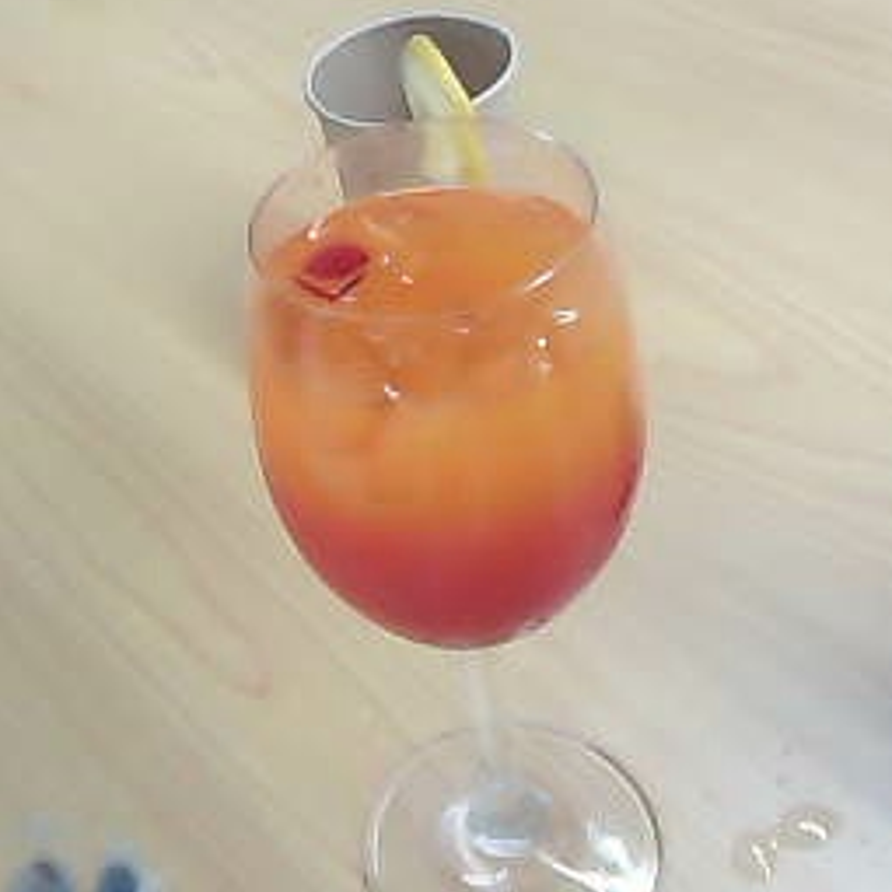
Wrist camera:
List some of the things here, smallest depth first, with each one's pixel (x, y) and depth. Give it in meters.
lemon slice: [432, 92], 0.499 m
white cup: [351, 85], 0.568 m

